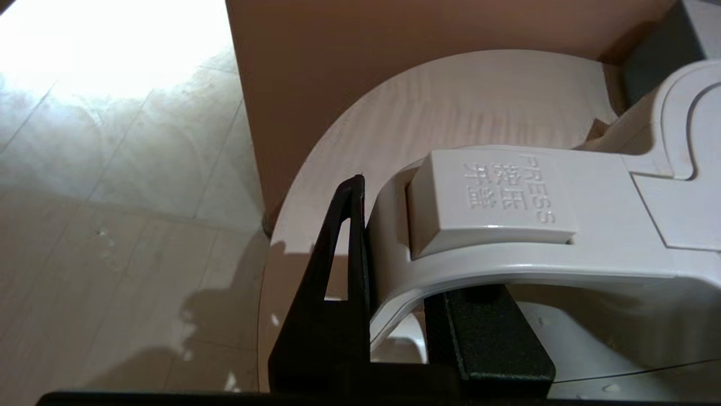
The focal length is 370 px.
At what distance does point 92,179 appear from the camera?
1.144 metres

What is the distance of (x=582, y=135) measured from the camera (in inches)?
15.48

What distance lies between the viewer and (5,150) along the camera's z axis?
3.777ft

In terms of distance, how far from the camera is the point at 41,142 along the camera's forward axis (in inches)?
46.49

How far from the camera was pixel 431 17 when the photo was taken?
17.02 inches

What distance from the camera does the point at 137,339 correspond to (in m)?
0.953

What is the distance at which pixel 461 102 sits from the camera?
388 millimetres

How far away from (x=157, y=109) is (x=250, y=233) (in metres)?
0.606

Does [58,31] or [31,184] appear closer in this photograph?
[31,184]

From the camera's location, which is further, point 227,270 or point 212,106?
point 212,106

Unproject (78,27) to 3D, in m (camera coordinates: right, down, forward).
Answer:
(-1.116, -0.706, 1.422)

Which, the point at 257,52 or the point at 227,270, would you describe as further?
the point at 227,270

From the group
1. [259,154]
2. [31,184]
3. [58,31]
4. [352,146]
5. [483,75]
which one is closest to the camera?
[352,146]

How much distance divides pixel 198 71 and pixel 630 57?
1389 millimetres

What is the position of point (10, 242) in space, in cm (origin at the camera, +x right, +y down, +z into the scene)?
(-99.4, 10.0, 102.4)

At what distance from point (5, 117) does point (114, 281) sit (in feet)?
2.403

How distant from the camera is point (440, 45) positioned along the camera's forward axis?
45.9cm

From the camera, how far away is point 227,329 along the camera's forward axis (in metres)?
0.991

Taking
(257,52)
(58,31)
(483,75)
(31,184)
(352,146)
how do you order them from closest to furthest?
1. (352,146)
2. (483,75)
3. (257,52)
4. (31,184)
5. (58,31)

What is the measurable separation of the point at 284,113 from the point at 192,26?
1194 mm

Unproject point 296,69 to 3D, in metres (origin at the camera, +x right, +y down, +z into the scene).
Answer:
(-0.097, -0.203, 0.537)

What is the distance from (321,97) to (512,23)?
11.31 inches

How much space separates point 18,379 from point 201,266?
479 millimetres
